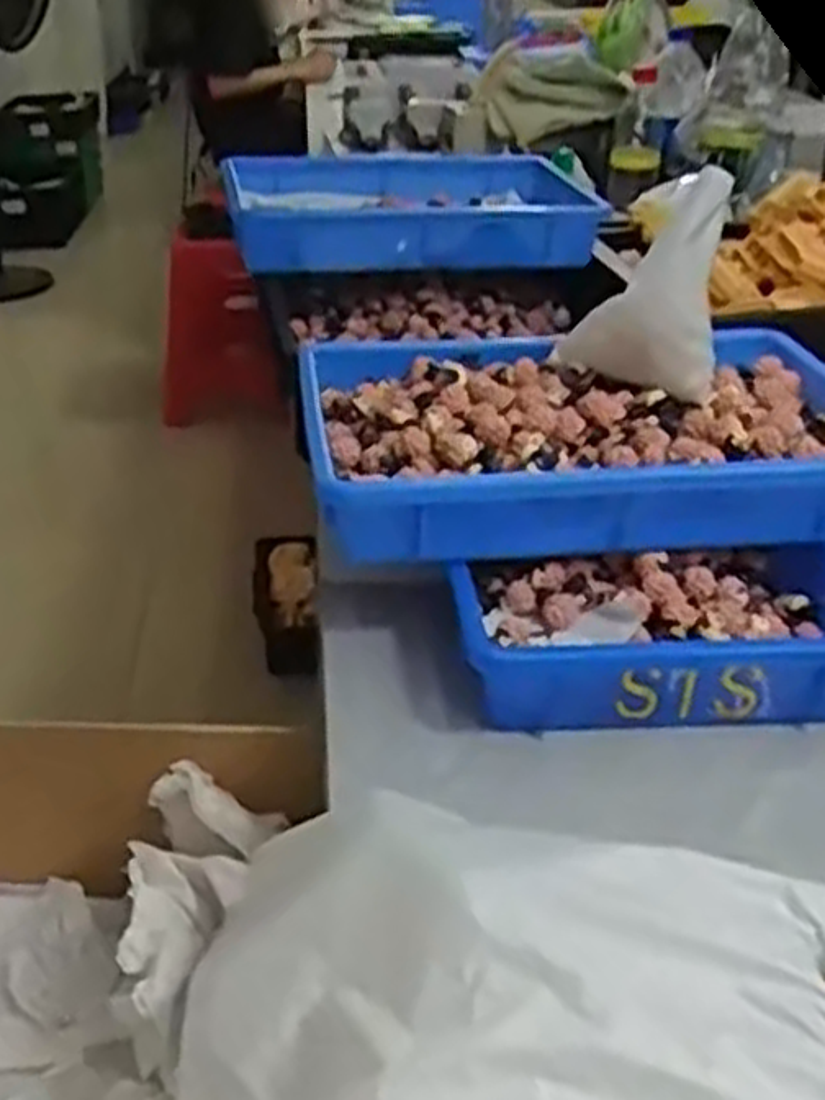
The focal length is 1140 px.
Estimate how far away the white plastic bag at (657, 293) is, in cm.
74.9
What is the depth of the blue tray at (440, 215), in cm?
125.8
